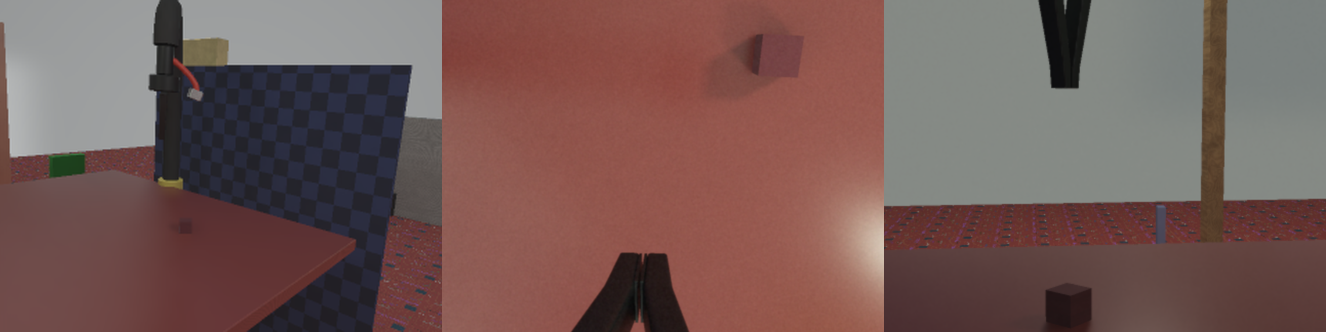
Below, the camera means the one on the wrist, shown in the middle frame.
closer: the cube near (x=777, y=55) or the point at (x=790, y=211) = The cube near (x=777, y=55)
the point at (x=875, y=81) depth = 30 cm
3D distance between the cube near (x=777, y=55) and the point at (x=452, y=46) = 27 cm
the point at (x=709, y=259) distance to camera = 37 cm
